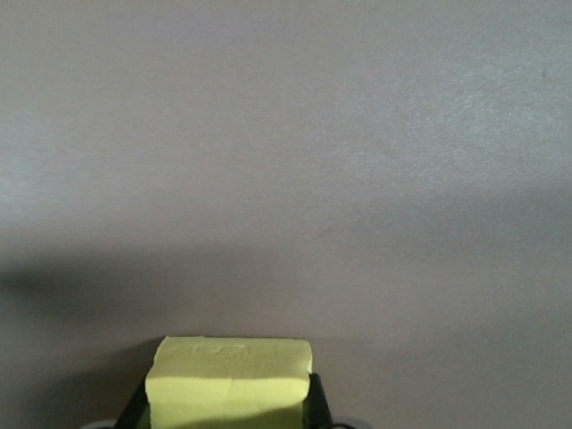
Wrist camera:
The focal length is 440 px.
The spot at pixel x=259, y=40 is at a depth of nineteen centimetres.
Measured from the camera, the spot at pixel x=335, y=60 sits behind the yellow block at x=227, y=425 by six centimetres.
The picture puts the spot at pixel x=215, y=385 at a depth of thirteen centimetres.
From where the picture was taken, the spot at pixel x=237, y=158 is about nineteen centimetres away.
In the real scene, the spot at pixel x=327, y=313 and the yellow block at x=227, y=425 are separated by seven centimetres, point to point.
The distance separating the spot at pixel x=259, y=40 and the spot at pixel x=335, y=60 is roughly three centimetres.
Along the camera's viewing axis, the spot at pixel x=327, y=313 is nineteen centimetres out.
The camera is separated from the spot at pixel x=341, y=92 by nineteen centimetres.
